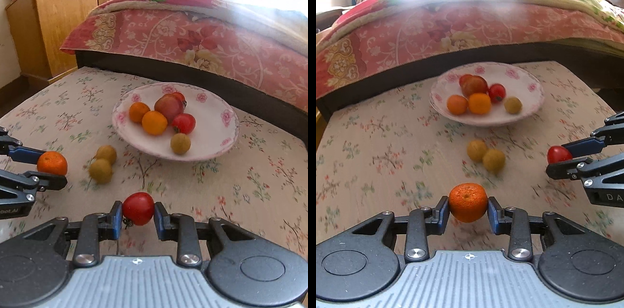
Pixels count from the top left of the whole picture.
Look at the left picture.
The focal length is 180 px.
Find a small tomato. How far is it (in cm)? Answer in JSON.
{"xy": [138, 208], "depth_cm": 13.2}
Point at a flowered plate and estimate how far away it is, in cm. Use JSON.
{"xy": [219, 141], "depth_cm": 22.2}
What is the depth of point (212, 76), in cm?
28.8
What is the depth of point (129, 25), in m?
0.321
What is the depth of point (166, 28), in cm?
28.3
